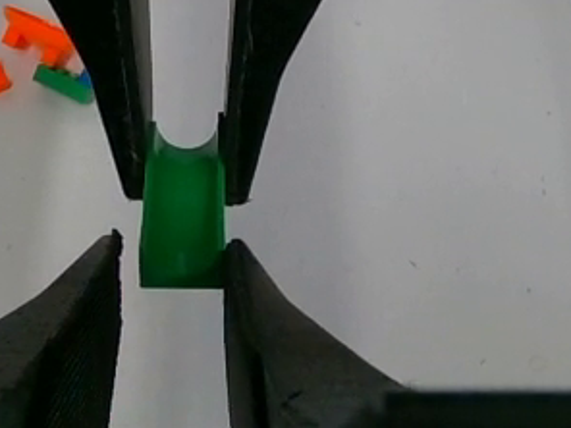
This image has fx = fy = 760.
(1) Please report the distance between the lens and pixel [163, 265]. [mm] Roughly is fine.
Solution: Looks like 137 mm.
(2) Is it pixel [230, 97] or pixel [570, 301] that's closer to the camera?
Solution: It's pixel [230, 97].
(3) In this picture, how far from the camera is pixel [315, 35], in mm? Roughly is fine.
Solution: The camera is 440 mm from pixel [315, 35].
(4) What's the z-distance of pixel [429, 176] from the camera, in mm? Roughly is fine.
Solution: Around 427 mm.
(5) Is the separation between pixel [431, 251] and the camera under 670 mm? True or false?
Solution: True
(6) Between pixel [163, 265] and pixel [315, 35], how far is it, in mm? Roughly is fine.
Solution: About 326 mm.
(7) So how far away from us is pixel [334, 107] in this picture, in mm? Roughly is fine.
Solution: Approximately 429 mm.
